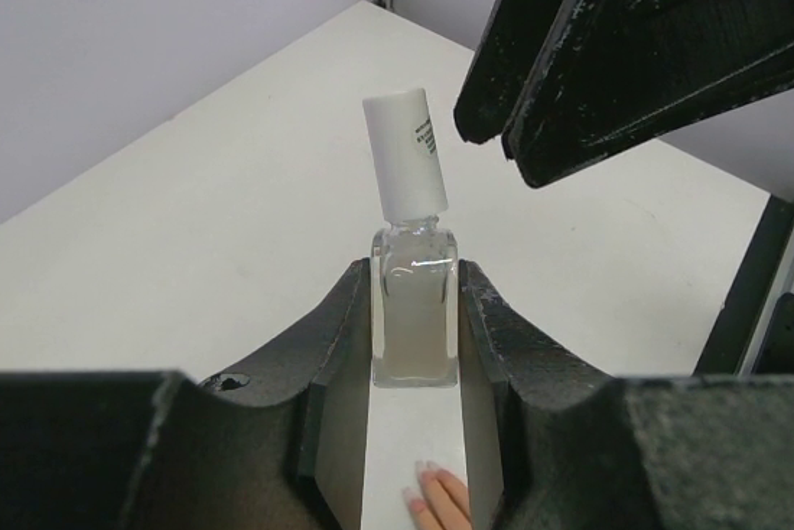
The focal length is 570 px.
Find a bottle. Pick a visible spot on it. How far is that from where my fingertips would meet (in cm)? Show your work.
Where the fingertips would meet: at (417, 273), depth ≈ 14.9 cm
Bottle: at (415, 256), depth ≈ 12.8 cm
Forward = object depth - fingertip depth = 12.8 - 14.9 = -2.1 cm
Right of the fingertips ≈ 0.0 cm
Down from the fingertips ≈ -0.6 cm
Total distance = √(forward² + right² + down²) = √((-2.1)² + 0.0² + (-0.6)²) = 2.2 cm
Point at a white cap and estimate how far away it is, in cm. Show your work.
Pixel: (412, 191)
Edges: (393, 95), (417, 218)
Size in the image = √((417 - 393)² + (218 - 95)²) = 125 px
Physical size ≈ 2.9 cm
Distance = focal length × physical size / size in the image = 570 × 2.9 / 125 = 13.2 cm
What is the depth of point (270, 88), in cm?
80.7
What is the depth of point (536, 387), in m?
0.072
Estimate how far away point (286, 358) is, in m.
0.084
